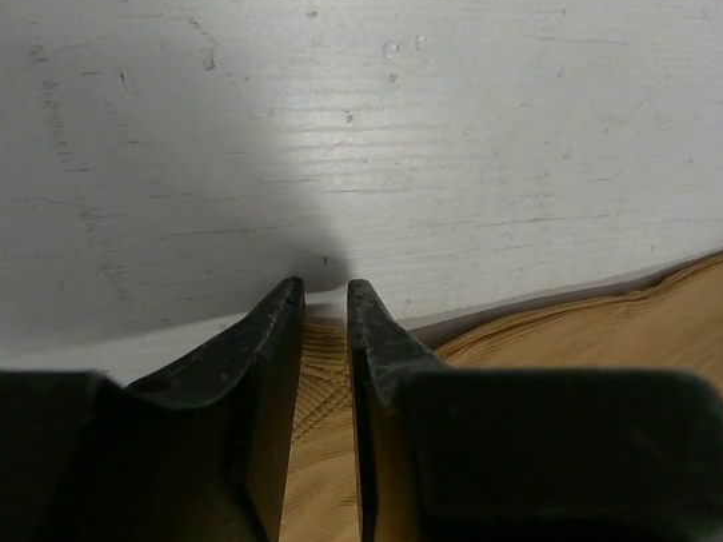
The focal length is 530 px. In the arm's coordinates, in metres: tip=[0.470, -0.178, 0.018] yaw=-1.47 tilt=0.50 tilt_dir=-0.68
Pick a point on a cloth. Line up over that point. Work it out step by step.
Cloth: pixel (708, 321)
Where the gripper would land: (318, 282)
Offset right in the image ≈ 0.188 m
Offset up in the image ≈ -0.069 m
Image right, in the arm's axes = (cos(yaw), sin(yaw)) = (cos(-1.47), sin(-1.47)) = (0.101, -0.995)
Image up, in the arm's axes = (-sin(yaw), cos(yaw)) = (0.995, 0.101)
Move = offset right * image right + offset up * image up = 0.188 * (0.101, -0.995) + (-0.069) * (0.995, 0.101) = (-0.050, -0.194) m
Goal = tip + move = (0.470, -0.178) + (-0.050, -0.194) = (0.420, -0.372) m
Distance to move = sqrt((-0.050)^2 + (-0.194)^2) = 0.200 m
Lined up before moving (within 0.02 m)? 0.200 >= 0.02, so no
